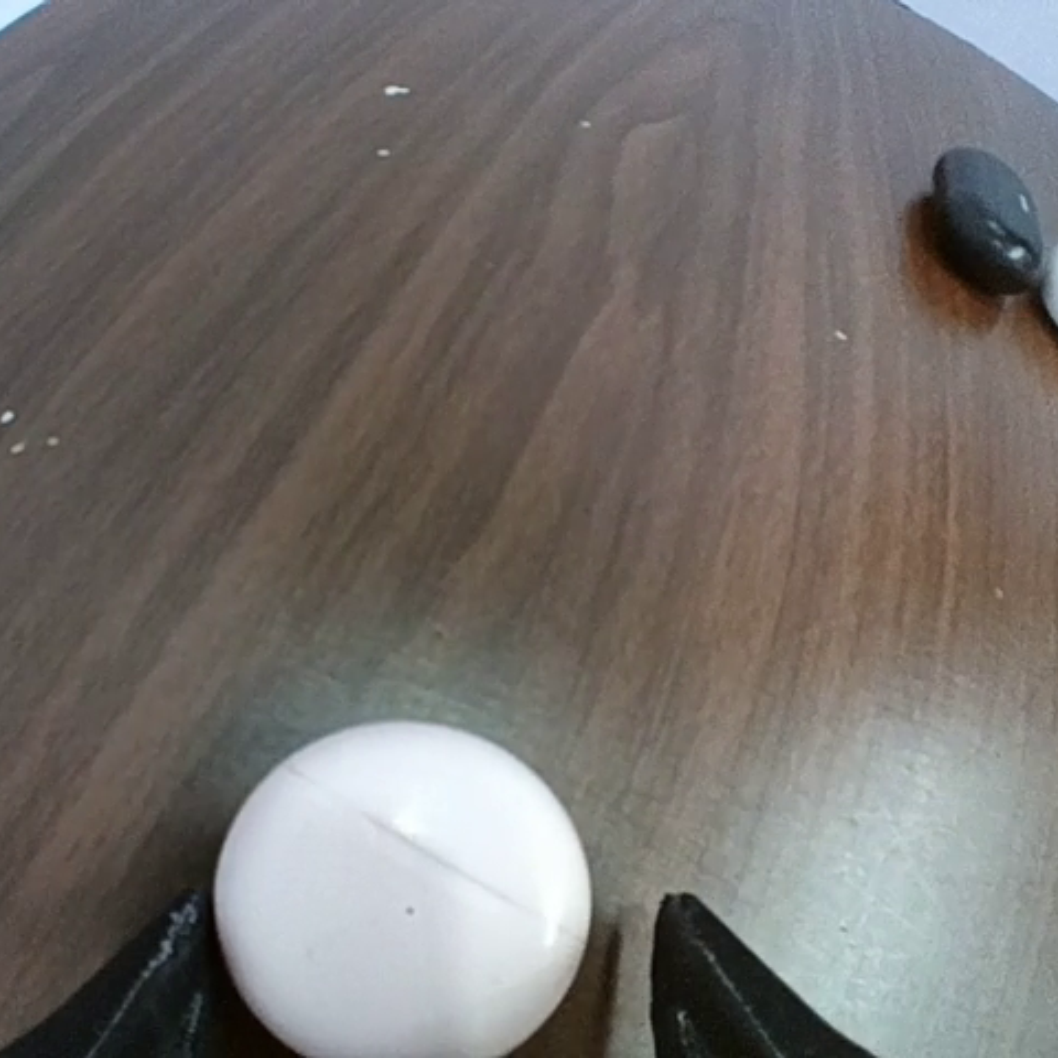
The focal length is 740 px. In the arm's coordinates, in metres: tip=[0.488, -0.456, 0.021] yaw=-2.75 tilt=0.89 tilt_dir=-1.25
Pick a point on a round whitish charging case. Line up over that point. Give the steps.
Round whitish charging case: at (404, 889)
Going straight down, the gripper lands at: (439, 936)
Offset right in the image ≈ -0.005 m
Offset up in the image ≈ 0.006 m
Image right, in the arm's axes = (cos(yaw), sin(yaw)) = (cos(-2.75), sin(-2.75)) = (-0.924, -0.382)
Image up, in the arm's axes = (-sin(yaw), cos(yaw)) = (0.382, -0.924)
Move = offset right × image right + offset up × image up = -0.005 × (-0.924, -0.382) + 0.006 × (0.382, -0.924) = (0.007, -0.004) m
Target = tip + move = (0.488, -0.456) + (0.007, -0.004) = (0.495, -0.460) m
Distance to move = √(0.007² + (-0.004)²) = 0.008 m
Lined up already (within 0.02 m)? 0.008 < 0.02, so yes
